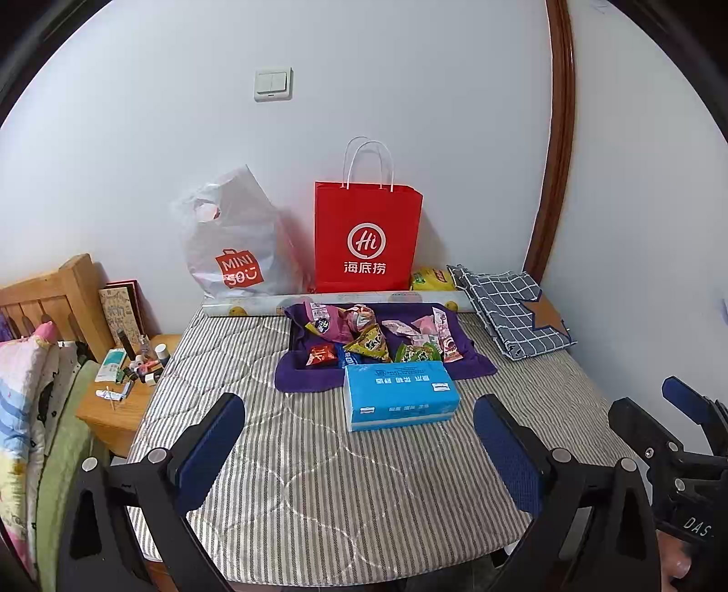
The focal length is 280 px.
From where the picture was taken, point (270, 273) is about 57.7 centimetres away.
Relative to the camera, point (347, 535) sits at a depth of 24.5 centimetres.
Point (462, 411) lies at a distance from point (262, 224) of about 50.4 centimetres.
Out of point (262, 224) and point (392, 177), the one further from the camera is point (392, 177).
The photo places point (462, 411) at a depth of 41.3 centimetres.
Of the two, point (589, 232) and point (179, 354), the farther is point (589, 232).
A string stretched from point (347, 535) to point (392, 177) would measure 71.0 centimetres.
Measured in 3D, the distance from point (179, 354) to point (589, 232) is 104.1 centimetres.
